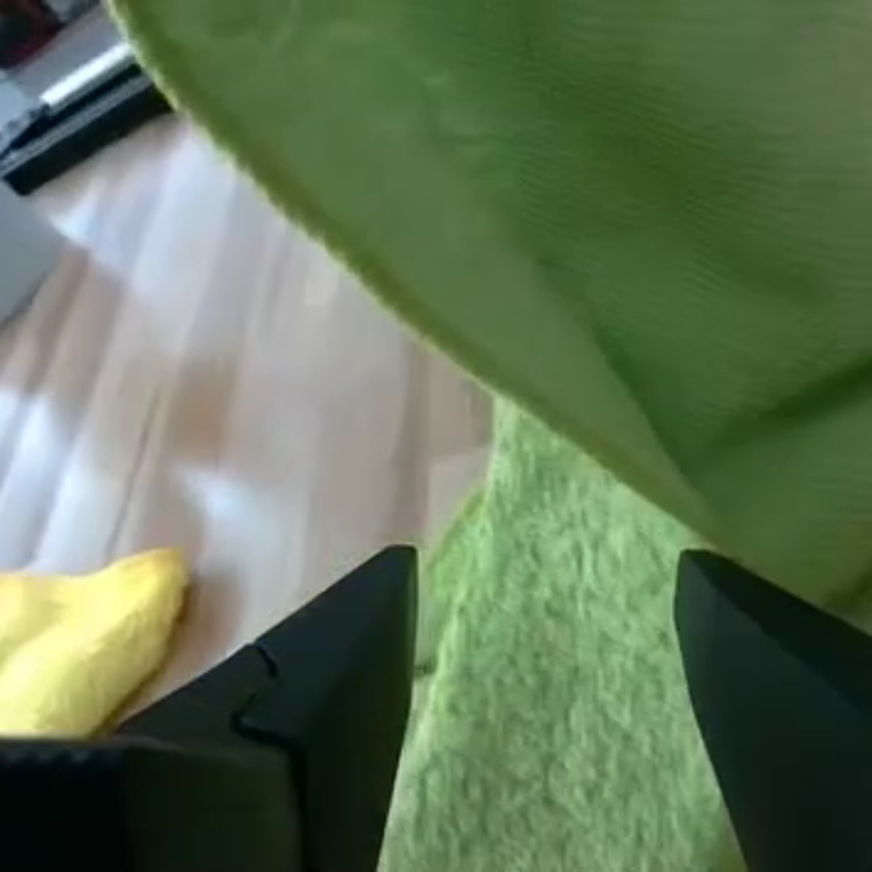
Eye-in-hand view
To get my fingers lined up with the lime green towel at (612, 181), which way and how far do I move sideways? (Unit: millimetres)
right 7
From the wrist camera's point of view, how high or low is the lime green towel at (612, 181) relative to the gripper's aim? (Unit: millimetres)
up 53
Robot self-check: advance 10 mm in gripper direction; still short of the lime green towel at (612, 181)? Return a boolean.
true
